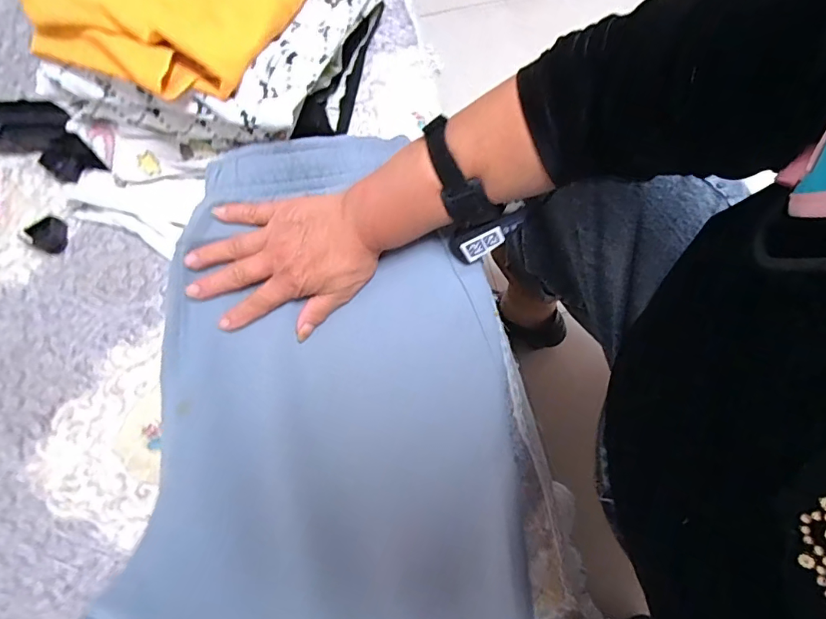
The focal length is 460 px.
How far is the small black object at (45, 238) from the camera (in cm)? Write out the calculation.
Endpoints: (24, 234), (68, 234)
True span ≈ 4.6 cm
Span in the image = 68 − 24 = 44 px
Distance = focal length × true span / span in the image = 460 × 4.6 / 44 = 48.1 cm
